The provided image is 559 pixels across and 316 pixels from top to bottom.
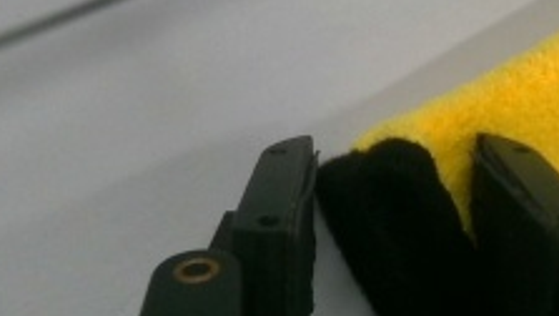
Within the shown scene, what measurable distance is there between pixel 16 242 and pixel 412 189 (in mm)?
74

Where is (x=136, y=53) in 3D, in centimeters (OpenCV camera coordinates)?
(-3.1, -2.3, 12.4)

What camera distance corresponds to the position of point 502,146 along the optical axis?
0.297 ft

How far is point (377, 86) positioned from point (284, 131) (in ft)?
0.082

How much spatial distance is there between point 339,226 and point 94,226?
0.162 ft

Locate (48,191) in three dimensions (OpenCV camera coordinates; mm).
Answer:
(-45, 7, 112)

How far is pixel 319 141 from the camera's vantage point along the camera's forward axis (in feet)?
0.395

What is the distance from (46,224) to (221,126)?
3.9cm

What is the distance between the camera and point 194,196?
0.114m

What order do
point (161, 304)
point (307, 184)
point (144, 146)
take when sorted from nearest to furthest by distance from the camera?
point (161, 304), point (307, 184), point (144, 146)

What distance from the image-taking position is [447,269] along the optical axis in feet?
0.283

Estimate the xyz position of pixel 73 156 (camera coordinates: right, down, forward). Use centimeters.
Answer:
(-4.1, 0.0, 11.5)

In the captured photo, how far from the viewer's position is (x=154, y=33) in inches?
4.98

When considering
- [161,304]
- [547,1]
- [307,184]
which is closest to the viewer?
[161,304]

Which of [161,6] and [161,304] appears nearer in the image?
[161,304]

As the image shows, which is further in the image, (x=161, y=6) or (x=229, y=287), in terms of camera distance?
(x=161, y=6)

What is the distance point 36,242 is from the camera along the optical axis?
10.8cm

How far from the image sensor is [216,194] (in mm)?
114

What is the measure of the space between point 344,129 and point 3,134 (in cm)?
7.0

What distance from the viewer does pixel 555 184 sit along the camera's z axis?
7.7cm

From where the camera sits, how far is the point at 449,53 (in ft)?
0.432

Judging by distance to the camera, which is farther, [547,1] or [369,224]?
[547,1]

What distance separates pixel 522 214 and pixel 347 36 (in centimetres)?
7.0
